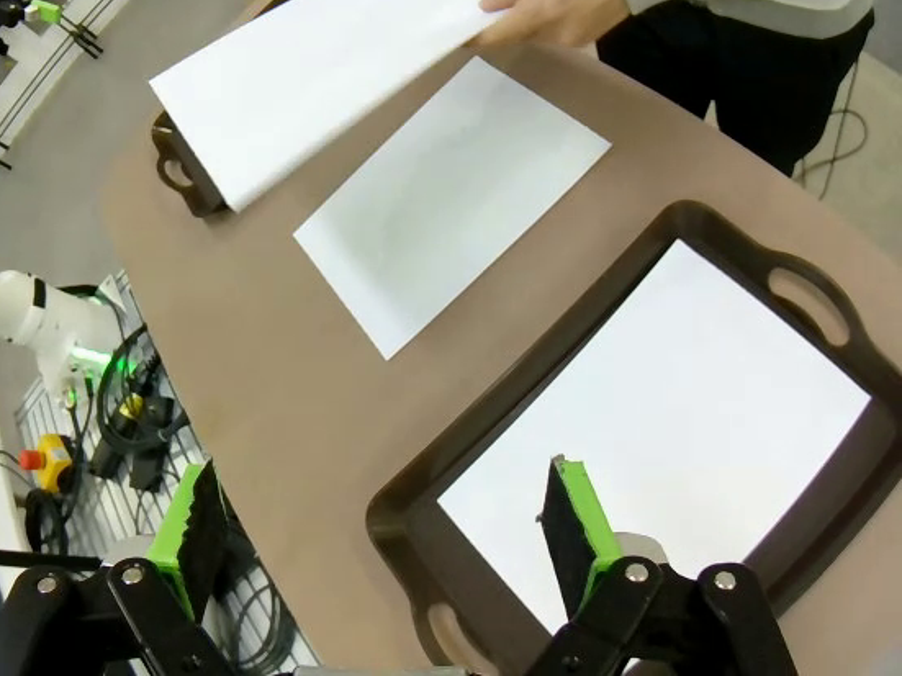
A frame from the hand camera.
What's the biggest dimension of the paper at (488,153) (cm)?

~29.4 centimeters

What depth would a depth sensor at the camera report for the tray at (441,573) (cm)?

~44.8 centimeters

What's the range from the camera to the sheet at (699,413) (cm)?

~39.5 centimeters

